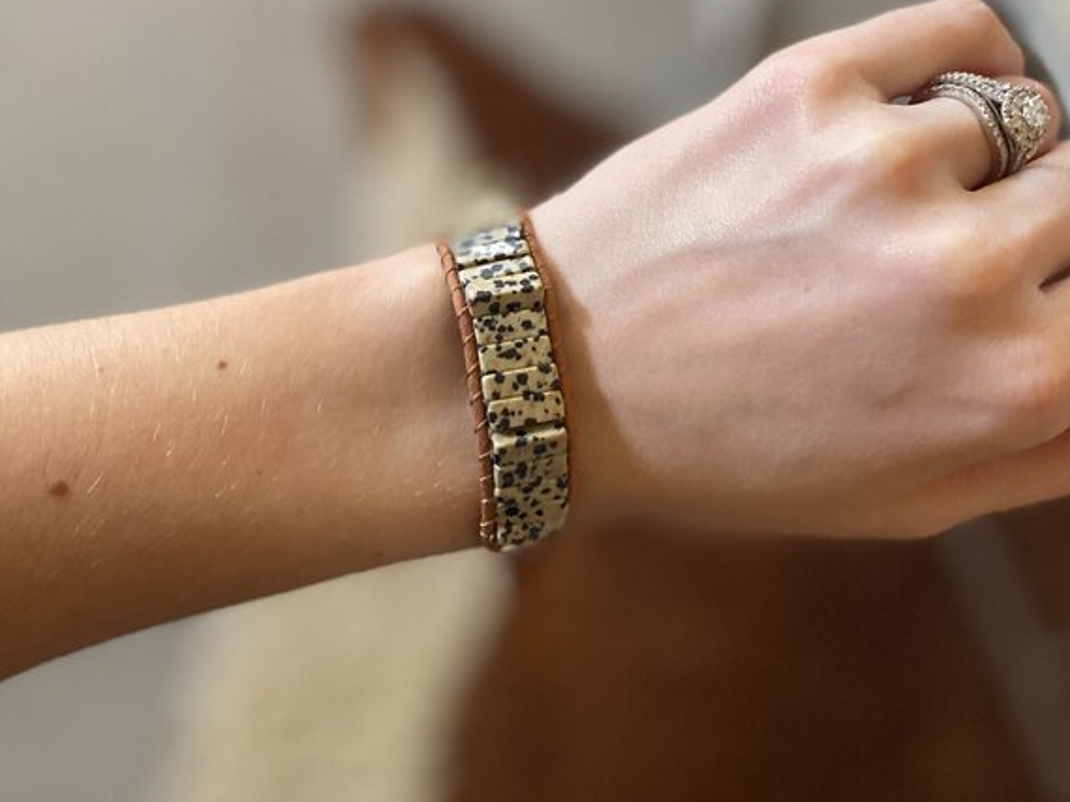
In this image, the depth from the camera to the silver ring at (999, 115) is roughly 0.379 m.
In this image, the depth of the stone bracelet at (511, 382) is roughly 0.385 m.
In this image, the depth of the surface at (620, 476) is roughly 0.398 m.
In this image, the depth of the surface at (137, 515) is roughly 0.388 m.
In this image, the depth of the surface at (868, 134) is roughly 0.377 m.
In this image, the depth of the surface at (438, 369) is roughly 0.403 m.
